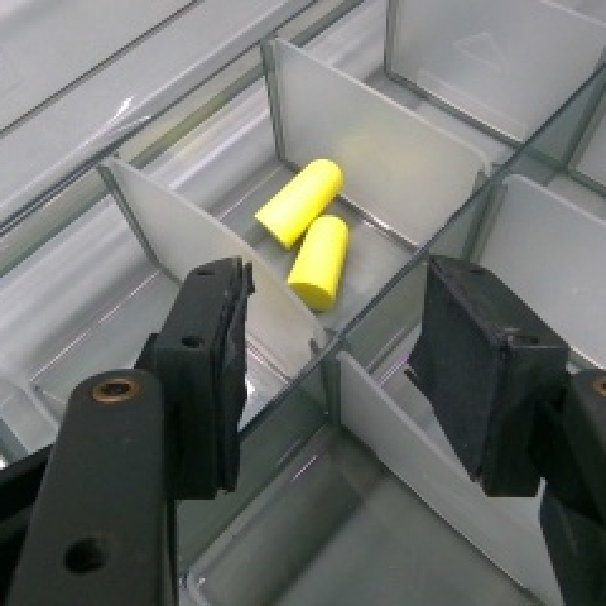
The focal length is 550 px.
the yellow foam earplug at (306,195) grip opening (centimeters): 1
